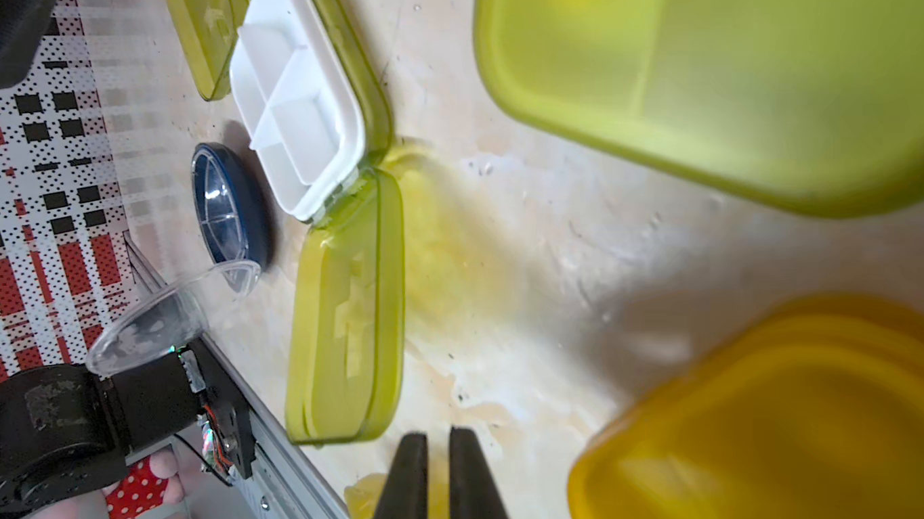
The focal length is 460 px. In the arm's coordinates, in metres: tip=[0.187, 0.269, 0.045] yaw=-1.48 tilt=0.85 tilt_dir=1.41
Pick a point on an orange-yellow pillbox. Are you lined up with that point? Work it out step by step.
Orange-yellow pillbox: pixel (834, 481)
Spot straight below the gripper: (540, 389)
Offset right in the image ≈ 0.057 m
Offset up in the image ≈ 0.026 m (measured in the arm's xy plane; from this camera angle, the point appears below the landing spot)
Image right, in the arm's axes = (cos(yaw), sin(yaw)) = (cos(-1.48), sin(-1.48)) = (0.091, -0.996)
Image up, in the arm's axes = (-sin(yaw), cos(yaw)) = (0.996, 0.091)
Move = offset right × image right + offset up × image up = 0.057 × (0.091, -0.996) + 0.026 × (0.996, 0.091) = (0.031, -0.054) m
Target = tip + move = (0.187, 0.269) + (0.031, -0.054) = (0.218, 0.215) m
Length of the move = √(0.031² + (-0.054)²) = 0.062 m
Lined up (within 0.02 m)? 0.062 ≥ 0.02, so no
